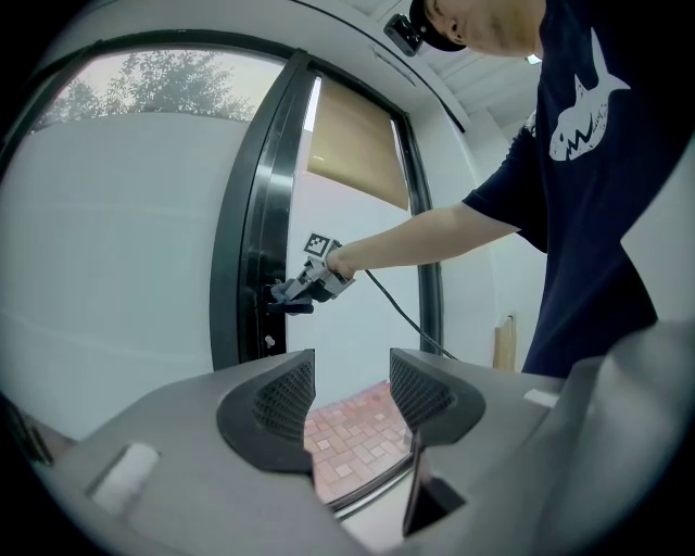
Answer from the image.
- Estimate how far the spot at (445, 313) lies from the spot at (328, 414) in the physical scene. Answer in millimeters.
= 1260
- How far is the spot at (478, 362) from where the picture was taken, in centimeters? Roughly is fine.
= 64
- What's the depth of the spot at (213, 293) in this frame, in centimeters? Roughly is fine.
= 30
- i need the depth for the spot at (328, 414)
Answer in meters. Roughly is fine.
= 1.15
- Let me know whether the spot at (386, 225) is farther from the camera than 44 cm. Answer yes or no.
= yes
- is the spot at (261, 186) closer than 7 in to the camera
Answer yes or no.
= no
